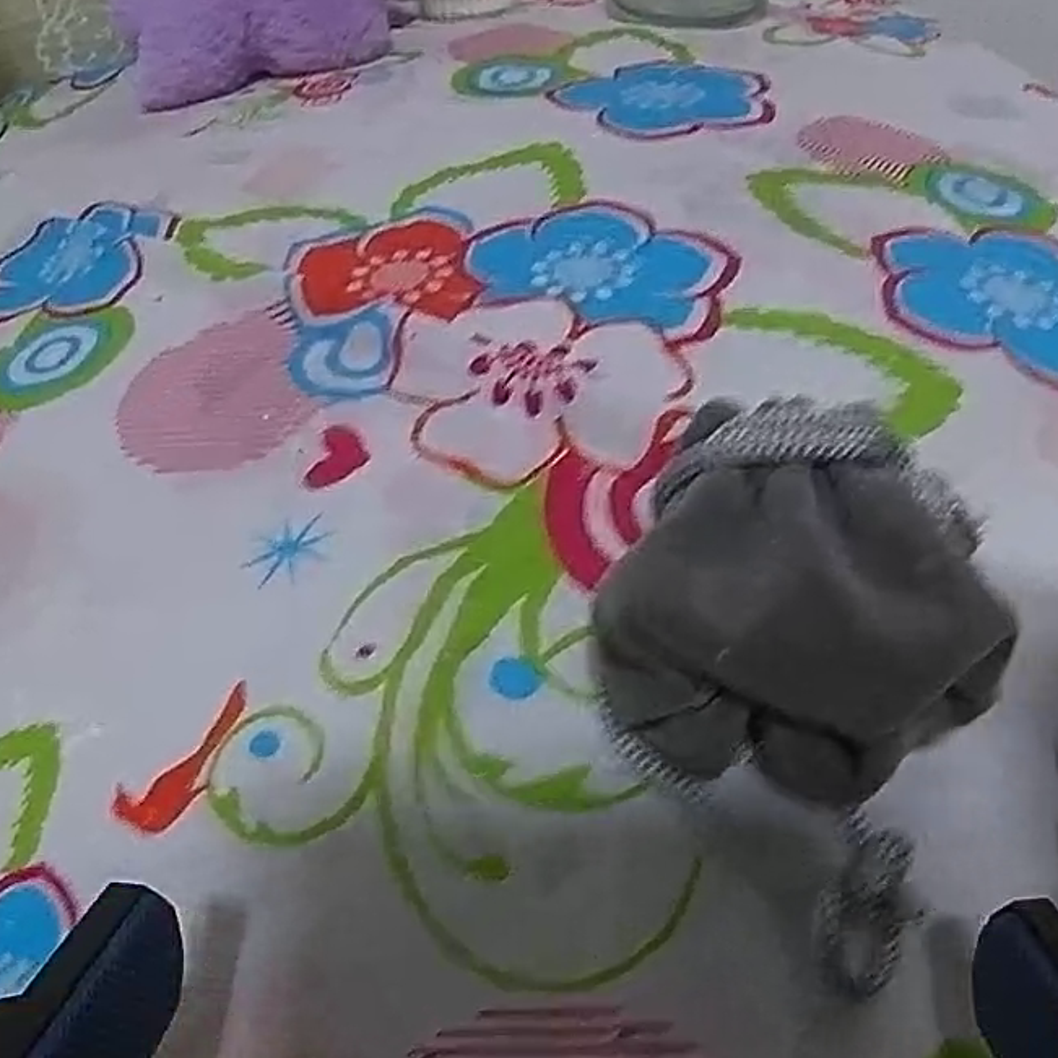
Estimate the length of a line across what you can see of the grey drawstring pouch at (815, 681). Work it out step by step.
True size ≈ 5.2 cm
Edge pixels: (596, 599), (947, 731)
Size in pixels = √((947 − 596)² + (731 − 599)²) = 375 px
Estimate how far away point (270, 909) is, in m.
0.136
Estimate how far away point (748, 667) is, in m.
0.125
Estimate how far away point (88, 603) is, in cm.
17.9
